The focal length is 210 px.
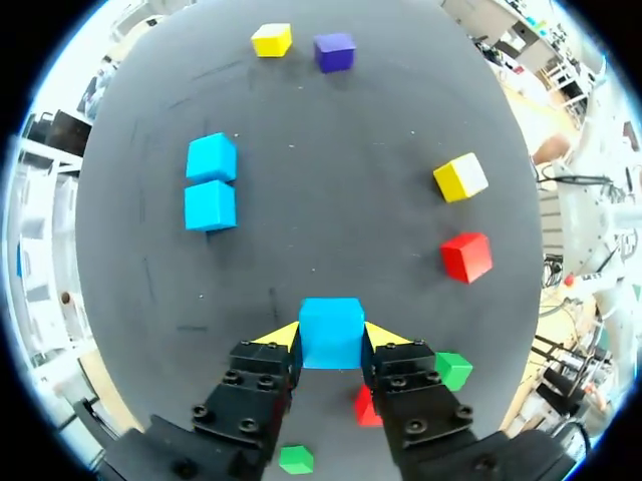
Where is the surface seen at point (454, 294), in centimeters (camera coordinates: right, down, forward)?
(11.2, 4.5, 16.4)

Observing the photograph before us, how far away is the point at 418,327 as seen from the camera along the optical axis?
163 mm

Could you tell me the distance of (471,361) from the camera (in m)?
0.168

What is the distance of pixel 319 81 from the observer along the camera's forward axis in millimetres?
154

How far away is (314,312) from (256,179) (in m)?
0.112

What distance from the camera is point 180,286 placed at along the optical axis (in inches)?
5.95

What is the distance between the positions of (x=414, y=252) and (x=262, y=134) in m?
0.159

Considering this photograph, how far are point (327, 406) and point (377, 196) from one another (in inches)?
7.77

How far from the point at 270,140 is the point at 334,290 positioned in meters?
0.131

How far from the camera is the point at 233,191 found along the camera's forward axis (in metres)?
0.148

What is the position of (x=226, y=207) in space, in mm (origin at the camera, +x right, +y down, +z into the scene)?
(-74, -26, 135)

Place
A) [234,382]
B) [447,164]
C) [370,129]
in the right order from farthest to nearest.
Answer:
1. [370,129]
2. [447,164]
3. [234,382]

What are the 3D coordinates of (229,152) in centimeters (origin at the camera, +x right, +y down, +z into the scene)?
(-7.7, -7.0, 13.6)

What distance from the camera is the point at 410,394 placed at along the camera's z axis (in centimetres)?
5.5

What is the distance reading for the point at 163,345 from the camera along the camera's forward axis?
0.150 meters

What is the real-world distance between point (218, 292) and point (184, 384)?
0.134 meters

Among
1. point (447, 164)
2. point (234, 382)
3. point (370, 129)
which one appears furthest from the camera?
point (370, 129)

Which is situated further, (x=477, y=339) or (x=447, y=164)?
(x=477, y=339)

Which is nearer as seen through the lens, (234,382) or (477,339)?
(234,382)

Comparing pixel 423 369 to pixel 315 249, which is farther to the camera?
pixel 315 249

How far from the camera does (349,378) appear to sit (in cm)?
16.1

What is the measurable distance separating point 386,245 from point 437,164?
0.088m

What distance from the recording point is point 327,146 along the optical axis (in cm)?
15.6
